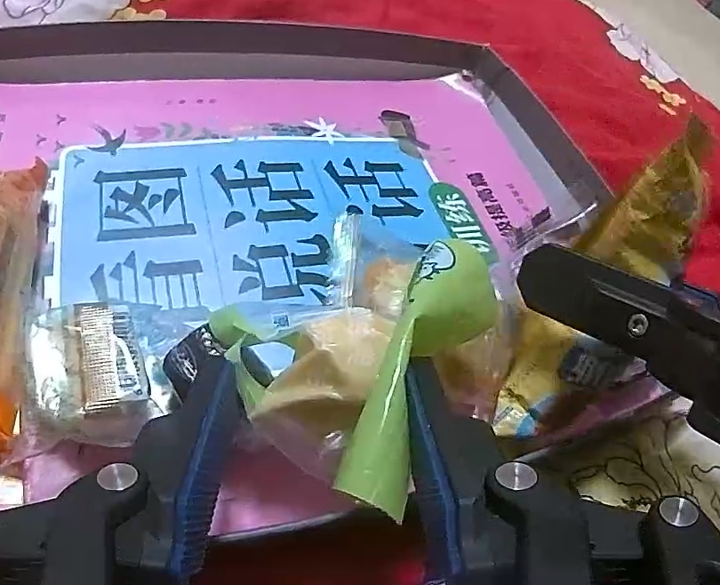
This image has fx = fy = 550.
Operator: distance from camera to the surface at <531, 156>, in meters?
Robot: 0.279 m
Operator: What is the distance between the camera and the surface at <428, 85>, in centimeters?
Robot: 29.8 cm
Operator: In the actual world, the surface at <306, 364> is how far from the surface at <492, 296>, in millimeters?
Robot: 54 mm
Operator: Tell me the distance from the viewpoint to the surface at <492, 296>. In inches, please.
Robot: 5.6 in
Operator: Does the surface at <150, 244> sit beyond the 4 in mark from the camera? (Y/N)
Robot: Y
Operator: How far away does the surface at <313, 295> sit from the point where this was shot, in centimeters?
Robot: 19.5 cm
